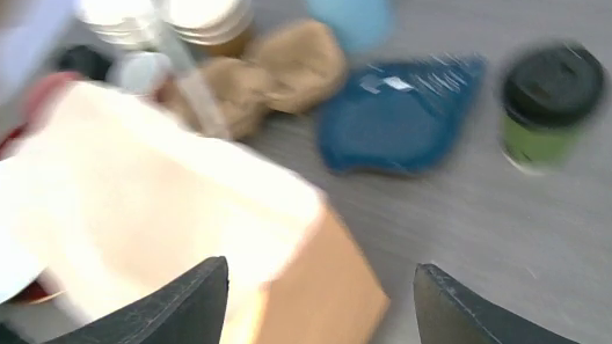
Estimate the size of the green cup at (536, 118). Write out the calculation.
Real size ≈ 12.8 cm
Edge pixels: (512, 160), (577, 47)
Apparent size = √((577 − 512)² + (160 − 47)²) = 130 px
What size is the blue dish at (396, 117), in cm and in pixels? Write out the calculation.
Real size ≈ 16.5 cm
Edge pixels: (320, 115), (466, 115)
Apparent size = 466 − 320 = 146 px
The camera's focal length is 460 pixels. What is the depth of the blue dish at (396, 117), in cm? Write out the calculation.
Depth = focal length × real size / apparent size = 460 × 16.5 / 146 = 52.0 cm
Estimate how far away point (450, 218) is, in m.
0.481
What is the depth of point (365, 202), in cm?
51.2
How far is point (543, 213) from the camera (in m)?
0.458
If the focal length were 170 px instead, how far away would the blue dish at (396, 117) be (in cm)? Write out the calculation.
Depth = focal length × real size / apparent size = 170 × 16.5 / 146 = 19.2 cm
